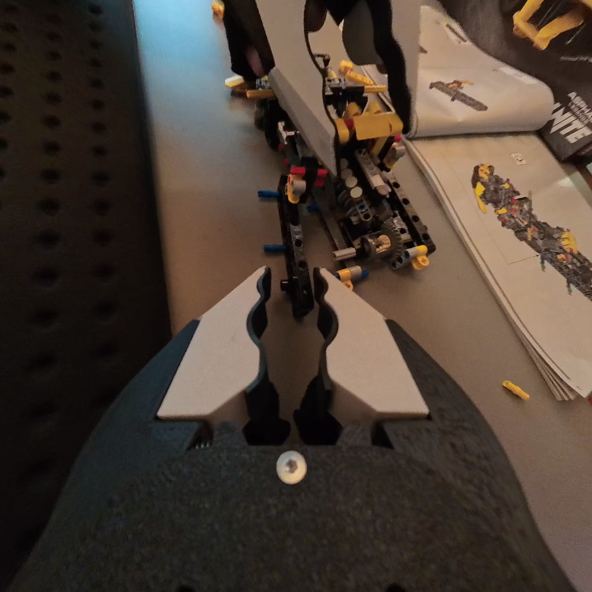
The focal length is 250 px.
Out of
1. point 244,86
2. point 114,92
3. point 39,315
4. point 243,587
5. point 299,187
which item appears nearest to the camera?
point 243,587

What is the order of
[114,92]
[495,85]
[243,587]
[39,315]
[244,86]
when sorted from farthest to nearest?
[495,85] > [244,86] > [114,92] > [39,315] > [243,587]

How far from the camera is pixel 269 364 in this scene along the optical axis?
0.507ft

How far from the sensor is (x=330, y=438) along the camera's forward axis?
0.146 m

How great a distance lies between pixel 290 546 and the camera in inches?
1.57

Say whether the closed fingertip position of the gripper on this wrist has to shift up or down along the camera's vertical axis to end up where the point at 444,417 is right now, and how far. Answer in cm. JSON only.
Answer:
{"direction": "down", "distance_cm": 4.6}

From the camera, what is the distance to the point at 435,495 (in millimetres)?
46

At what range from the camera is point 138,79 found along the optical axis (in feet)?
0.665

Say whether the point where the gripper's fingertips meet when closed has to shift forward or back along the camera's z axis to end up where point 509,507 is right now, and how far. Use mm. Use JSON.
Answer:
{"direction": "back", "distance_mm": 105}

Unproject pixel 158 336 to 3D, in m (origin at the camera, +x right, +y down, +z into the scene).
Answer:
(-0.075, 0.022, 0.137)

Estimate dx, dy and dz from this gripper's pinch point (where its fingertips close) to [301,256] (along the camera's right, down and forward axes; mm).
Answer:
(5, -11, 10)

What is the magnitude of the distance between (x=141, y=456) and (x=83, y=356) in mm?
91

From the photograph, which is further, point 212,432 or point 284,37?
point 284,37

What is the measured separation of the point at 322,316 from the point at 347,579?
0.255 ft

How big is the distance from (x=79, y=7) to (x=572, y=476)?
0.498 m

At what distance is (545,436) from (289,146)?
0.279m

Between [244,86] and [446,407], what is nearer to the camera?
[446,407]

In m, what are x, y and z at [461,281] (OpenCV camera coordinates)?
(0.138, -0.012, 0.207)

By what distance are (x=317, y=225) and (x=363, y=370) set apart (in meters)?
0.147

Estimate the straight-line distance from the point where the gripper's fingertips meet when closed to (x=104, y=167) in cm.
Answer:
13.6

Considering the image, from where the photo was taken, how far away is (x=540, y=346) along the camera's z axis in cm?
19.4

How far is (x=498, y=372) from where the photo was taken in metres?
0.184

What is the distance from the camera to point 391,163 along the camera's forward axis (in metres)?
0.189

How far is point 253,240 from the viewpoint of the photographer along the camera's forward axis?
18.3 cm

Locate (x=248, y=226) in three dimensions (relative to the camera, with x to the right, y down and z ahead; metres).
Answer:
(-0.036, -0.052, 0.186)

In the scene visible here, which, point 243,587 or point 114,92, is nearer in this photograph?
point 243,587

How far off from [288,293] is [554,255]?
0.866ft
